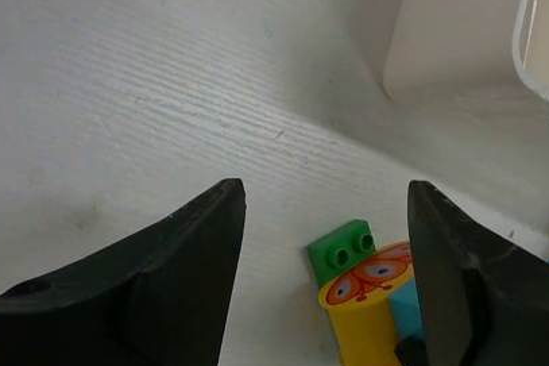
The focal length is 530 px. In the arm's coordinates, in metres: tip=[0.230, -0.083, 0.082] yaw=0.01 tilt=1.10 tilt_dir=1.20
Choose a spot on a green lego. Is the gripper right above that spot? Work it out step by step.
Green lego: at (345, 246)
Going straight down, the gripper lands at: (215, 187)
Error right in the image ≈ 0.061 m
Error up in the image ≈ -0.028 m
Image right, in the arm's axes = (cos(yaw), sin(yaw)) = (cos(0.01), sin(0.01)) = (1.000, 0.010)
Image up, in the arm's axes = (-sin(yaw), cos(yaw)) = (-0.010, 1.000)
Move = error right × image right + error up × image up = 0.061 × (1.000, 0.010) + (-0.028) × (-0.010, 1.000) = (0.061, -0.027) m
Target = tip + move = (0.230, -0.083) + (0.061, -0.027) = (0.291, -0.110) m
Distance to move = √(0.061² + (-0.027)²) = 0.067 m
Lined up (within 0.02 m)? 0.067 ≥ 0.02, so no
